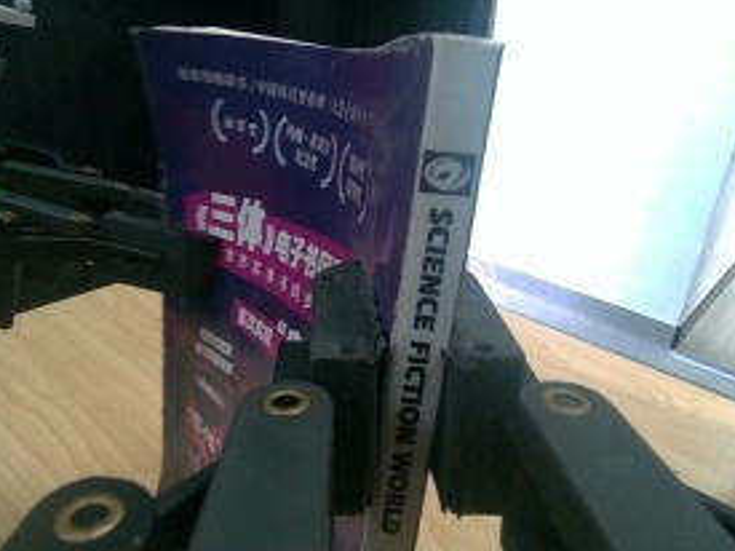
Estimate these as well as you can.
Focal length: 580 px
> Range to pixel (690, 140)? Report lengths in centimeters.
163.3 cm.
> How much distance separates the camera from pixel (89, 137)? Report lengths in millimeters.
1185 mm.
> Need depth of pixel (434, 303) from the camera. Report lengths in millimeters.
74 mm.
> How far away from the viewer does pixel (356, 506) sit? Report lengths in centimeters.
7.9 cm.
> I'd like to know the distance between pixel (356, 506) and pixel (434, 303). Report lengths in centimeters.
3.0 cm.
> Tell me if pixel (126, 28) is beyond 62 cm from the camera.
Yes.
